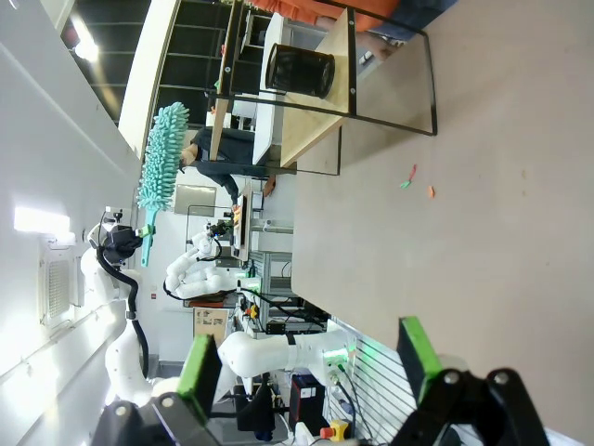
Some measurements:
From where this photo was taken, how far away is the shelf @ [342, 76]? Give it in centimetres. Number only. 46.8
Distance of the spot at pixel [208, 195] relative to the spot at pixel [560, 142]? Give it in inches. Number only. 215.5
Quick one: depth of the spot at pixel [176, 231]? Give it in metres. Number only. 5.304
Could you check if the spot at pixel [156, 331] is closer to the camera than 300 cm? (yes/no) No.
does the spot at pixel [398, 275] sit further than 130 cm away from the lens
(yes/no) No.
